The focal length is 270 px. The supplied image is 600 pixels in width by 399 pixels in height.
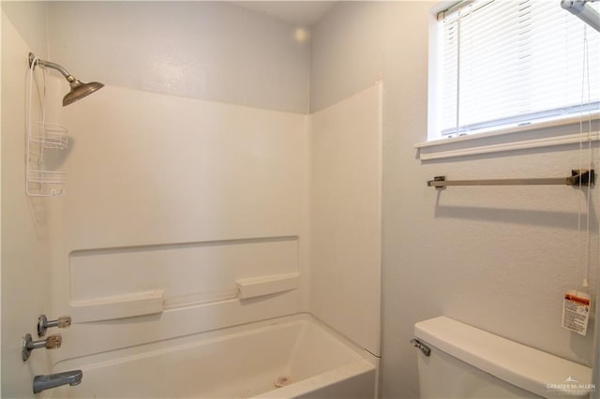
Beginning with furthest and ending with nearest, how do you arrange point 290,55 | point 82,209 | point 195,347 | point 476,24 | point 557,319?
point 290,55
point 195,347
point 82,209
point 476,24
point 557,319

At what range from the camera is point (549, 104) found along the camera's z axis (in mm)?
875

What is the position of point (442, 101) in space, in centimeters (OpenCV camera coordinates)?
(64, -44, 120)

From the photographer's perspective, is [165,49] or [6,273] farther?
[165,49]

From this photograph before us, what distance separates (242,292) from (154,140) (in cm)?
108

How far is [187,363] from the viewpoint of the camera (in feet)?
5.33

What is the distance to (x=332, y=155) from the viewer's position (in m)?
1.76

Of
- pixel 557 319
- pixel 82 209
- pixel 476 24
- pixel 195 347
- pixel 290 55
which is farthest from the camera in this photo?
pixel 290 55

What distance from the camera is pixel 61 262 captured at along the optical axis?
1369 millimetres

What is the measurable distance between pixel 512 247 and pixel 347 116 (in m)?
1.07

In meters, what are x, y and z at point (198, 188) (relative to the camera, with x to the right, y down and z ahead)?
(-0.63, -0.07, 1.66)

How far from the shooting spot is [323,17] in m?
1.86

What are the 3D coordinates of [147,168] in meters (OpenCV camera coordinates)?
(-0.87, -0.18, 1.53)

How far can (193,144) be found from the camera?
1642mm

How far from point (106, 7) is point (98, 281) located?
1.48 metres

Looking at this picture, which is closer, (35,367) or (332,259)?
(35,367)

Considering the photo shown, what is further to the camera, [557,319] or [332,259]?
[332,259]

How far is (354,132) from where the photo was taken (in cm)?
157

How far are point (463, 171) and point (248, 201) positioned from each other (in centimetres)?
126

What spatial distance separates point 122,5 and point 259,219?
56.9 inches

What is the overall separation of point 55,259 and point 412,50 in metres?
2.03

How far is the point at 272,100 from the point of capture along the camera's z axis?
1896mm

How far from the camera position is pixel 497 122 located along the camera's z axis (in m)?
1.01
